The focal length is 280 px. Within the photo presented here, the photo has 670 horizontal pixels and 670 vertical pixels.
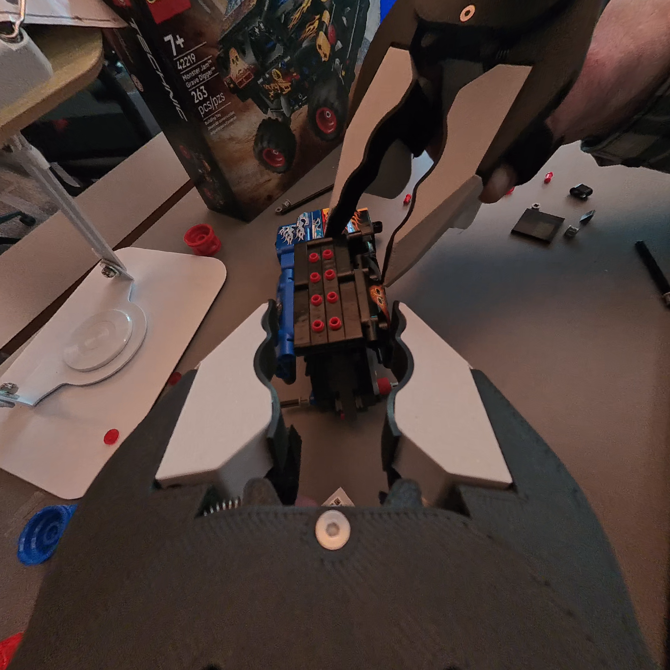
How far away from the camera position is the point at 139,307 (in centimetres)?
26.9

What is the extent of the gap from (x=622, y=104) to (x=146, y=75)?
0.318m

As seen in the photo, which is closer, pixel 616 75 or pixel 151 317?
pixel 616 75

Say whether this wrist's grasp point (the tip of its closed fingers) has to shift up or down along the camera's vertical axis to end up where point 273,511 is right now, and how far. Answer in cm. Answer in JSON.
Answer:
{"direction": "down", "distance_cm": 4.8}

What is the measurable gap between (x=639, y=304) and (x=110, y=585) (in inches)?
12.06

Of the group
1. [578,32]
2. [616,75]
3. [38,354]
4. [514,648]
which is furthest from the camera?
[38,354]

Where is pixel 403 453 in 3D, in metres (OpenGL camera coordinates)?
(0.017, -0.029, -0.069)

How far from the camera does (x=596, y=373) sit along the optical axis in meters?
0.185

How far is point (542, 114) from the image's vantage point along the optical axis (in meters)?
0.109

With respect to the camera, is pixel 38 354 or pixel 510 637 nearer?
pixel 510 637

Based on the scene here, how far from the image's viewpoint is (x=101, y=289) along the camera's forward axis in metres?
0.294

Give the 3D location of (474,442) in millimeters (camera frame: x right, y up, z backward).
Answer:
(34, -26, -68)

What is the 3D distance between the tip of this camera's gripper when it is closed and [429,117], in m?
0.118

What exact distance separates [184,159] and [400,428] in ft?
1.124

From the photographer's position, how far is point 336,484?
0.178m

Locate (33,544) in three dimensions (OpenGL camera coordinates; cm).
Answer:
(-18.6, -12.9, -17.3)

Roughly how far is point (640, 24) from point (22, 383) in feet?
1.546

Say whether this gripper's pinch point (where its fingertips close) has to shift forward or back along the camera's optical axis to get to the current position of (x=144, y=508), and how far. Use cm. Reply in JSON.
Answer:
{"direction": "back", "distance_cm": 9.6}

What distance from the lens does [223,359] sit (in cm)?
9.5

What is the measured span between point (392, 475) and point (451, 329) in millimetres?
114

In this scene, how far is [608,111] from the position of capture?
14.7 centimetres

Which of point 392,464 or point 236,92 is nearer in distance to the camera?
point 392,464

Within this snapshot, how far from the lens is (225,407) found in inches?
3.05

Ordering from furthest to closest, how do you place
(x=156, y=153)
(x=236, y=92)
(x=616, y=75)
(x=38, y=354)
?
(x=156, y=153), (x=38, y=354), (x=236, y=92), (x=616, y=75)

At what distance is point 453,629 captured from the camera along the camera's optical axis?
3.9 cm

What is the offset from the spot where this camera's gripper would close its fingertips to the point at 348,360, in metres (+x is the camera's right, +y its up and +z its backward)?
(0.007, -0.029, 0.005)

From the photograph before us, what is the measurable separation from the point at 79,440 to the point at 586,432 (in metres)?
0.353
